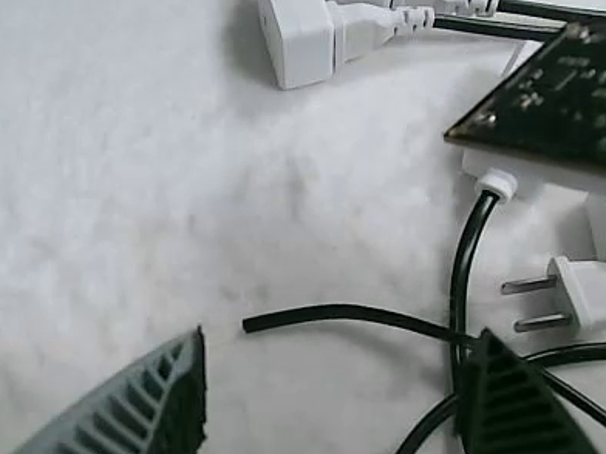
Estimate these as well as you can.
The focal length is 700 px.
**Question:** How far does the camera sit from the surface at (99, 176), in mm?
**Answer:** 248

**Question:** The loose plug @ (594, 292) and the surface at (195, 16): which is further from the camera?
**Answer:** surface at (195, 16)

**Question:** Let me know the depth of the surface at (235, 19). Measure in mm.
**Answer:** 280

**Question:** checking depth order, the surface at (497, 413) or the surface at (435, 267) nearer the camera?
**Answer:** surface at (497, 413)

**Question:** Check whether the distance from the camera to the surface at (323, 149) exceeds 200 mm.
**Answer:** yes

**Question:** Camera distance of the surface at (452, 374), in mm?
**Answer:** 209

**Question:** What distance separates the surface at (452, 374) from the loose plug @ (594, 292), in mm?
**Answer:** 46

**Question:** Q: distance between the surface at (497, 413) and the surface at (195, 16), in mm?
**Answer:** 223

